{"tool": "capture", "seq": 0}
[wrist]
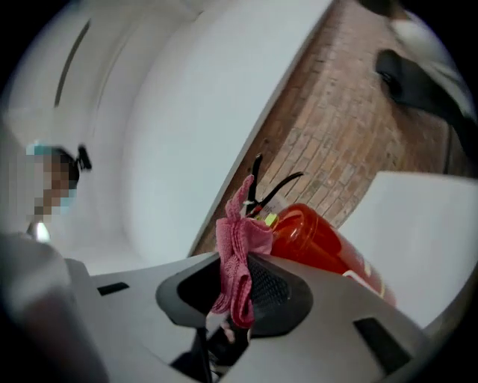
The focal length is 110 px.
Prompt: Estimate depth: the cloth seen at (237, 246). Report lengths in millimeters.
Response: 99

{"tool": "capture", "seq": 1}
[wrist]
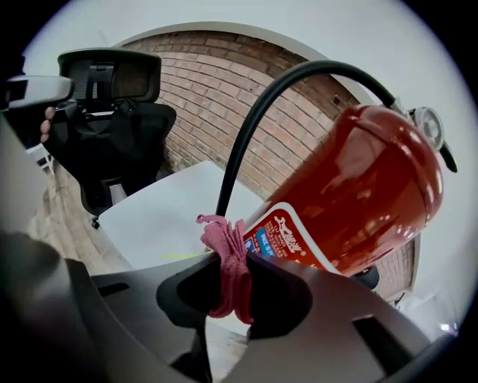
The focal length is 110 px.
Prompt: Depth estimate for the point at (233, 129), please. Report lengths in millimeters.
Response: 533

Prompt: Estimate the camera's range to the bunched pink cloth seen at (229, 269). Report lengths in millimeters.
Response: 93

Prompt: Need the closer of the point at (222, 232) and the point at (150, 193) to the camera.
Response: point at (222, 232)

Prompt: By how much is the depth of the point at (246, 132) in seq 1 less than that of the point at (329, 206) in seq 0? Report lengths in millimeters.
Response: 419

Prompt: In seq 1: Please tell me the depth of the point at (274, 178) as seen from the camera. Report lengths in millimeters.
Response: 580

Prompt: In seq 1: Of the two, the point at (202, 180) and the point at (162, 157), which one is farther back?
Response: point at (162, 157)

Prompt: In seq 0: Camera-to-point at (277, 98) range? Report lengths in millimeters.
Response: 508

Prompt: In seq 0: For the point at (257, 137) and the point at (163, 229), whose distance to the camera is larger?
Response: point at (163, 229)

